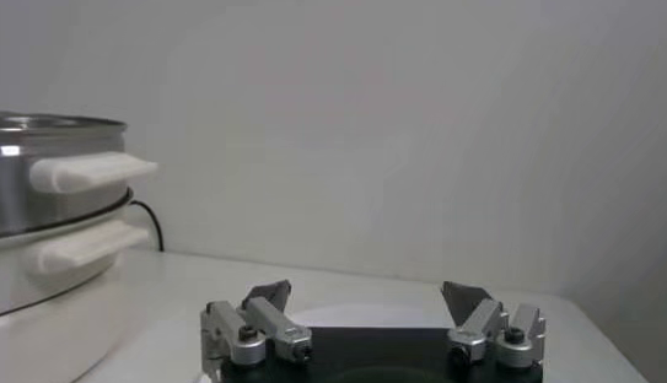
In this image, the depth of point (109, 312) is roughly 0.383 meters.
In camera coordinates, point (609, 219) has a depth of 0.551 meters.
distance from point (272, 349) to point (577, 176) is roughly 0.546 meters
